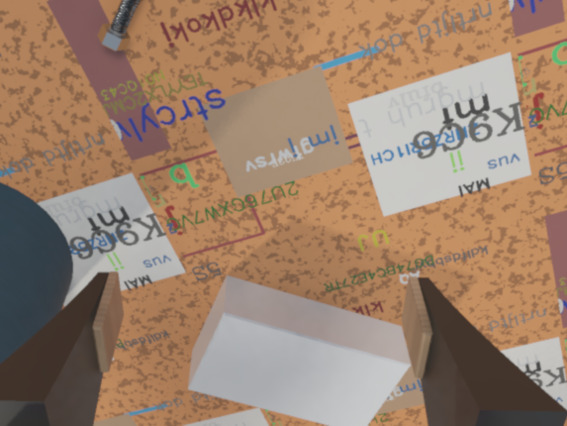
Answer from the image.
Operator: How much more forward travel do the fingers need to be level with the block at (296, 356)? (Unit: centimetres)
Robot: 8.9 centimetres
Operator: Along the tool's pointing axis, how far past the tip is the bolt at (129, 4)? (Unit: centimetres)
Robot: 10.6 centimetres
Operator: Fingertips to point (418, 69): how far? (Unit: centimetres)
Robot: 12.8 centimetres
